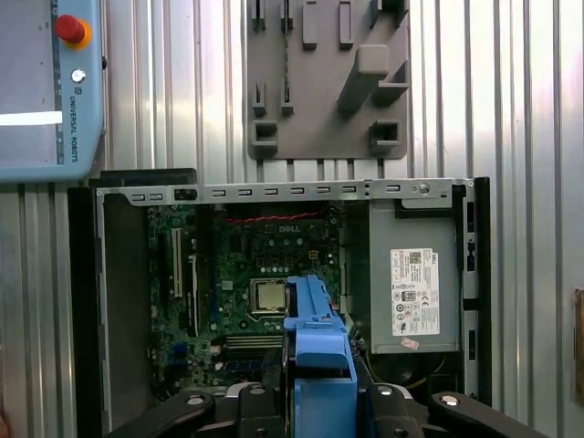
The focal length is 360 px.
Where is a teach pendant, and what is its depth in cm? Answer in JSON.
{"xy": [46, 87], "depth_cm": 43.8}
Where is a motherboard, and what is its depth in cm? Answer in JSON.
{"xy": [256, 275], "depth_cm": 46.0}
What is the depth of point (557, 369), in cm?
48.0
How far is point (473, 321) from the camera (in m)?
0.313
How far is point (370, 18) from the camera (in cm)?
46.2
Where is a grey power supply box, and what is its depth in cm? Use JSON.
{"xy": [415, 284], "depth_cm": 32.1}
